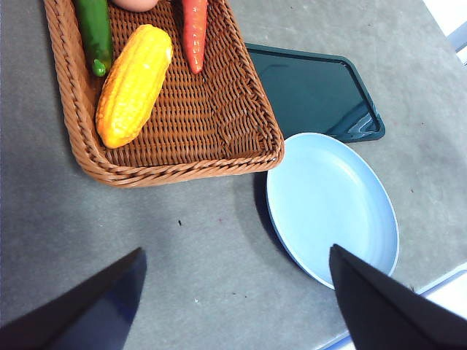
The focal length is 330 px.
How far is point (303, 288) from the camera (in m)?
0.354
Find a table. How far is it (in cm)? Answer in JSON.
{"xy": [147, 241], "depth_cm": 29.5}
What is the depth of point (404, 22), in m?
0.822
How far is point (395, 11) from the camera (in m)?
0.823
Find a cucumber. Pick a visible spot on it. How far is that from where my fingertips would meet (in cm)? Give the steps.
Where the fingertips would meet: at (241, 254), depth ≈ 12.3 cm
Cucumber: at (95, 33), depth ≈ 31.9 cm
Forward = object depth − fingertip depth = 31.9 − 12.3 = 19.6 cm
Right of the fingertips ≈ -13.8 cm
Down from the fingertips ≈ -16.6 cm
Total distance = √(forward² + right² + down²) = √(19.6² + (-13.8)² + (-16.6)²) = 29.2 cm
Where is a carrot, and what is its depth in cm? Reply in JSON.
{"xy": [195, 30], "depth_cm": 37.6}
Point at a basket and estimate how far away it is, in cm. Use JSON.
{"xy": [241, 109], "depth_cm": 36.2}
